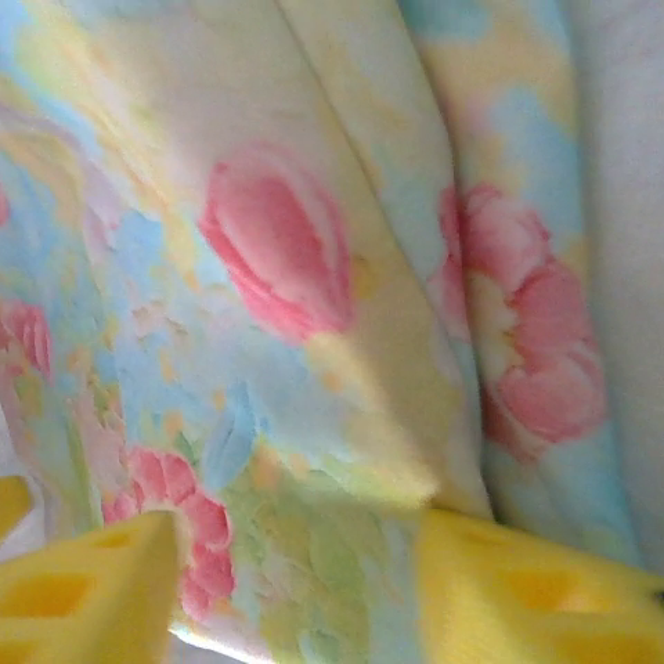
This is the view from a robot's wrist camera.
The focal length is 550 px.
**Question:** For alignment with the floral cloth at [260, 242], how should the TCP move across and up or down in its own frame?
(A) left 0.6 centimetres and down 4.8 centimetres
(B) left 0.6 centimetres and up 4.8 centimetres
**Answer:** B

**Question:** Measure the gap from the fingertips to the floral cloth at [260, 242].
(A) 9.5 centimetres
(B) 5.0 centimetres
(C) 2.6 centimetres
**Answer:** B

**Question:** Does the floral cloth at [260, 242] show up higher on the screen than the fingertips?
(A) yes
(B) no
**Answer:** A

